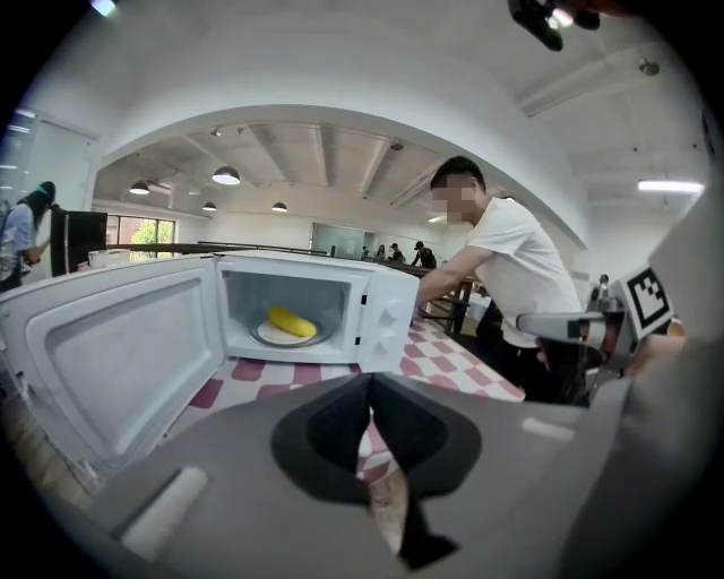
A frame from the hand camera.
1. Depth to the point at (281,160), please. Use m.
3.640m
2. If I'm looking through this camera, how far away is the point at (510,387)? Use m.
0.363m
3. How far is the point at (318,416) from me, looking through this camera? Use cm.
6.1cm
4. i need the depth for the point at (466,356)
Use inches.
20.8in
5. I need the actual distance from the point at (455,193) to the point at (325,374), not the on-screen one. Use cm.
76.9cm
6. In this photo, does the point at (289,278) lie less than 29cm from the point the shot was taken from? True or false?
false
